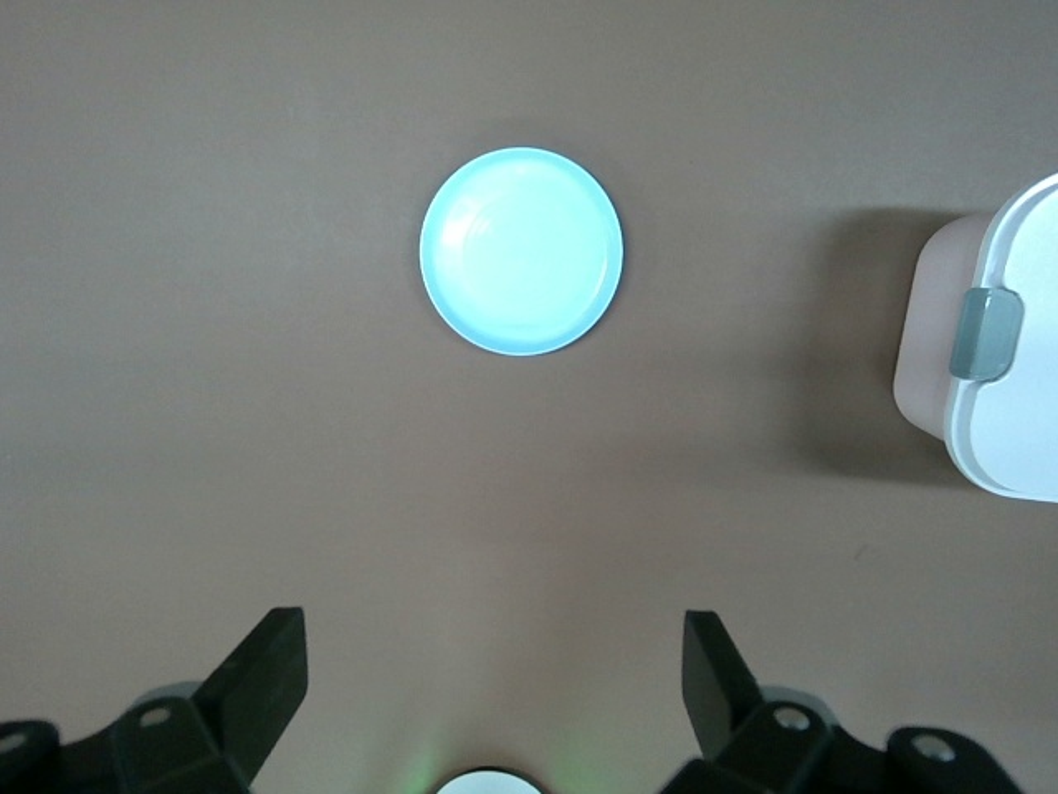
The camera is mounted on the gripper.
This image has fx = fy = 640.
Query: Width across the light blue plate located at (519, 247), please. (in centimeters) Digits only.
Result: 18.5
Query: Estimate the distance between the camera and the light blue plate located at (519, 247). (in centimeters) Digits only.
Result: 59.3
